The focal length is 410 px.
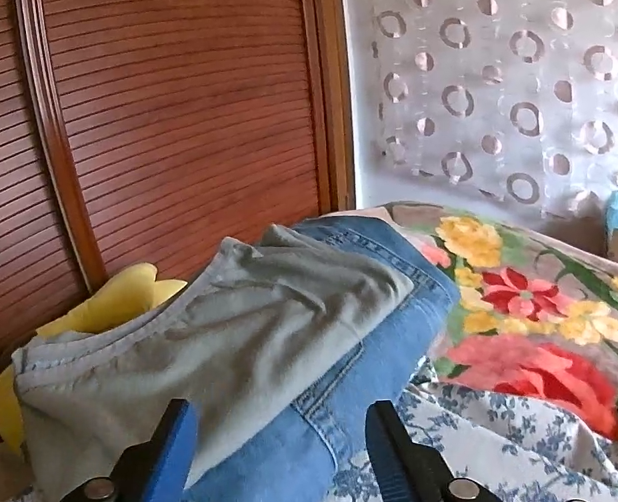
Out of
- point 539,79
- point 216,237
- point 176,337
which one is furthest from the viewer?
point 539,79

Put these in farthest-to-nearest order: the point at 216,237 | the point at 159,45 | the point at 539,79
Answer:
the point at 539,79, the point at 216,237, the point at 159,45

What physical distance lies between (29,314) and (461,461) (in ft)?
2.36

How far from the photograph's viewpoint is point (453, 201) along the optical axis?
6.381 feet

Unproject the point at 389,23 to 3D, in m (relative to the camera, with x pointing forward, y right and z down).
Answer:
(1.759, 0.399, -1.110)

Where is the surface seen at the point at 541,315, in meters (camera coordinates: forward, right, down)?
(0.778, 0.500, 0.120)

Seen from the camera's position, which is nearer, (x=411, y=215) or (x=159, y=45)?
(x=159, y=45)

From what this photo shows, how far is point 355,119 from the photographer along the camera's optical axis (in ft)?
6.95

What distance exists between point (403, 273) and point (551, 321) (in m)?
0.68

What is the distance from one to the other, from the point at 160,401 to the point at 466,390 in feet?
1.61

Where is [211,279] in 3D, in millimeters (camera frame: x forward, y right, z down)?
(284, -68, 19)

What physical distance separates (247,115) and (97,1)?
43.2 cm

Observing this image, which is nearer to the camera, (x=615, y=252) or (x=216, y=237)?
(x=216, y=237)

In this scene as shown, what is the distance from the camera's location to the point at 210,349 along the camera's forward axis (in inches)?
8.58

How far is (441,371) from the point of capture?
67.3 centimetres

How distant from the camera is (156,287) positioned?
55.1cm

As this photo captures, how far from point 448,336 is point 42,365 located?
2.305ft

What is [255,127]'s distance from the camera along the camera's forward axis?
0.94 meters

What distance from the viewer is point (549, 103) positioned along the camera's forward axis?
145.8 centimetres

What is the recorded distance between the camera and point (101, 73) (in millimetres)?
615

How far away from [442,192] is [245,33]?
4.557 feet

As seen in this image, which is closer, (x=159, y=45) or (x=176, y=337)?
(x=176, y=337)

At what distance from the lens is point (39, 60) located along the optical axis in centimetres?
52.0
